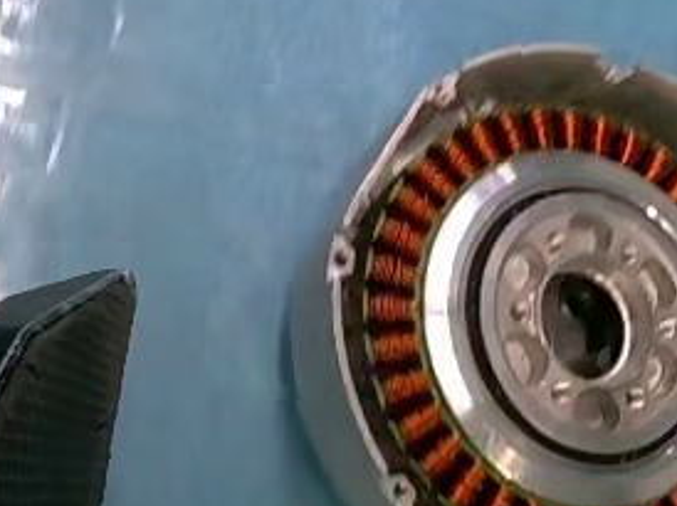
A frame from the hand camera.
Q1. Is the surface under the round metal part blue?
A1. Yes, the surface beneath it is blue.

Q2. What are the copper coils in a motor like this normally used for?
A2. Creating a magnetic field

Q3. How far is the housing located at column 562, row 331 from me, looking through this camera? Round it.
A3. Approx. 16 centimetres.

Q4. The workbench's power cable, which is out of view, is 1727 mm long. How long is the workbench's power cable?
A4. The workbench's power cable is 1727 mm long.

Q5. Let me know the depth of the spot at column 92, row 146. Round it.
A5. Approx. 17 centimetres.

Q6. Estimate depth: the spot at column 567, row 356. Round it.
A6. Approx. 16 centimetres.

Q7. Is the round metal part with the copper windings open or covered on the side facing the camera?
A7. It is open, with the copper windings exposed.

